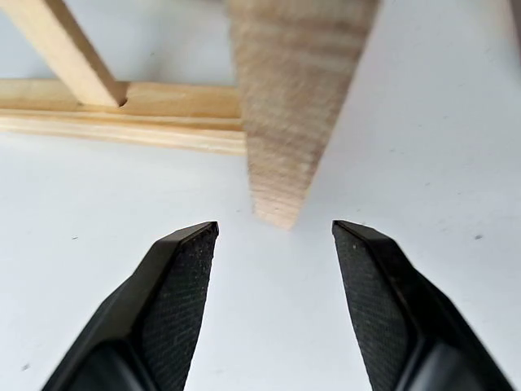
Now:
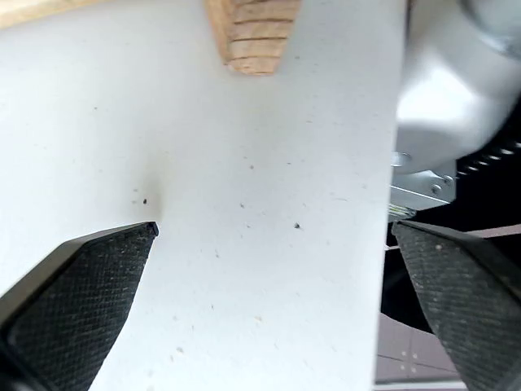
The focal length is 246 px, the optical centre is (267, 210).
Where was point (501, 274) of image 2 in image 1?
on the gripper
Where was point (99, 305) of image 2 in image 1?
on the gripper
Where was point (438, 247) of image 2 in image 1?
on the gripper
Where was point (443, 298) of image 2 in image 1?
on the gripper
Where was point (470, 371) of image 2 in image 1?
on the gripper
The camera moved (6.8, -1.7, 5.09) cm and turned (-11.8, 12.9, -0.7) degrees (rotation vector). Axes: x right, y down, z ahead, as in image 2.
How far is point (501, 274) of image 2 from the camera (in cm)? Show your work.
Same point in image 1: it moves with the camera, so can't triangulate
Estimated depth ~ 5.6 cm
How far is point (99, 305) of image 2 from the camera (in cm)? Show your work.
Same point in image 1: it moves with the camera, so can't triangulate
Estimated depth ~ 6.7 cm
